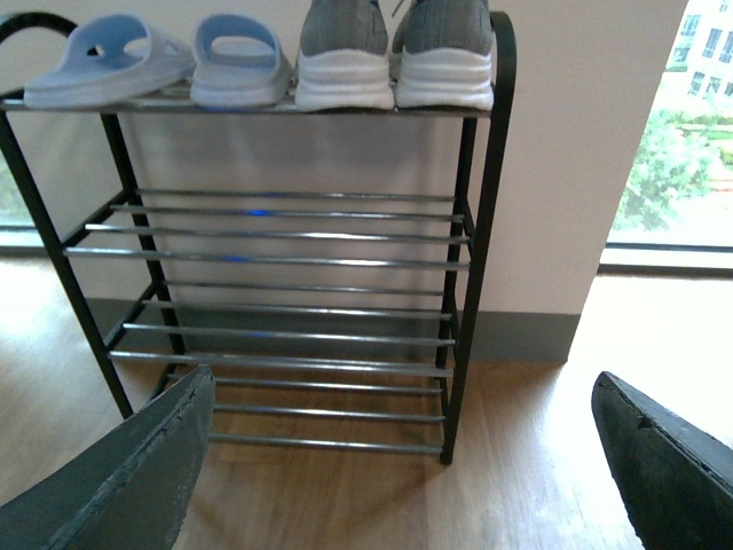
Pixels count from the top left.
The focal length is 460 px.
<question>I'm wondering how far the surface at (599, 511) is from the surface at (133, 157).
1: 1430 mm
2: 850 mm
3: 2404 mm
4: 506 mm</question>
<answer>2</answer>
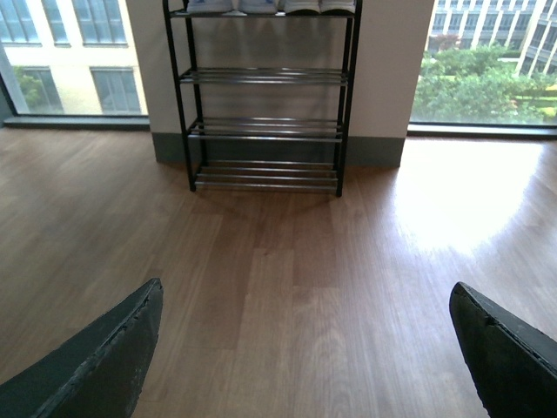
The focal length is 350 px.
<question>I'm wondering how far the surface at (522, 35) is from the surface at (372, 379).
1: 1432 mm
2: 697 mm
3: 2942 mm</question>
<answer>1</answer>
